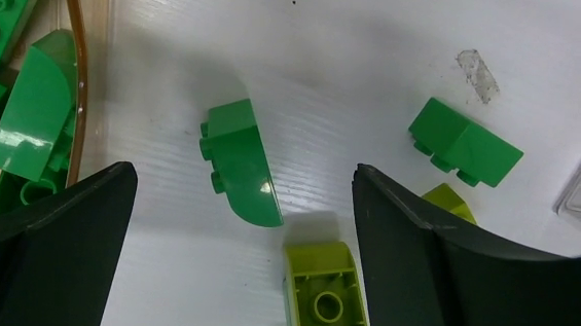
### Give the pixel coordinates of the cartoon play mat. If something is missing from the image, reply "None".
None

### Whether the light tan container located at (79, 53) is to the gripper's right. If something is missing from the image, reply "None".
no

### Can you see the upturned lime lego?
yes

